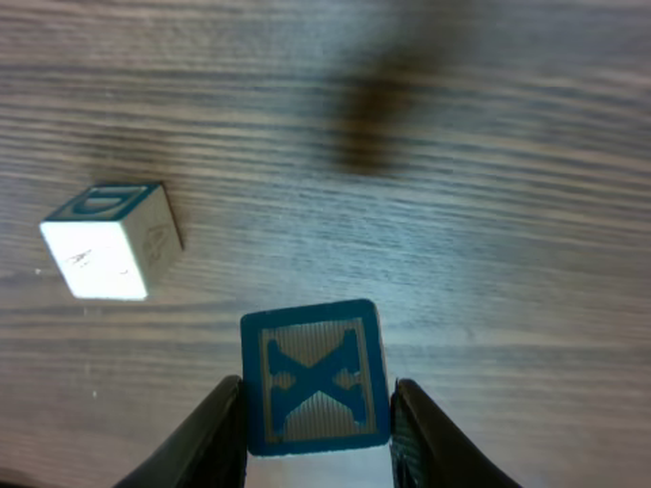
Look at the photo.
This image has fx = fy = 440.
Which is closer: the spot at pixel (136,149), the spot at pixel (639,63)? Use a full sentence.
Comparing the spot at pixel (136,149) and the spot at pixel (639,63), the smaller distance from the camera belongs to the spot at pixel (639,63).

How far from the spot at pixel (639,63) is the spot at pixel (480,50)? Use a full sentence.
A straight line from the spot at pixel (480,50) to the spot at pixel (639,63) would be 4.1cm long.

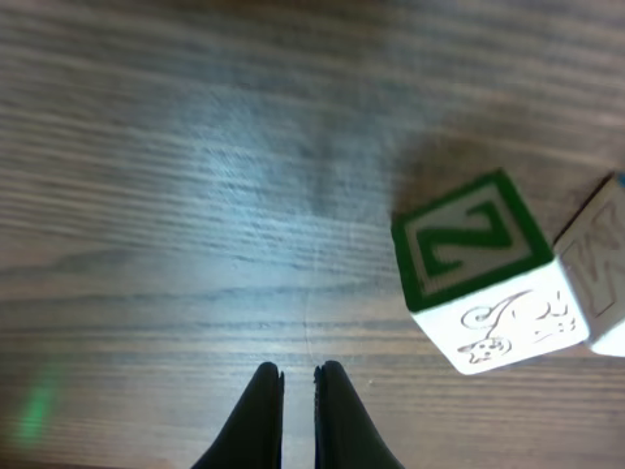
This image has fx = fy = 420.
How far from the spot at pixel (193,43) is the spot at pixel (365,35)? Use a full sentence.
A straight line from the spot at pixel (365,35) to the spot at pixel (193,43) would be 3.2cm long.

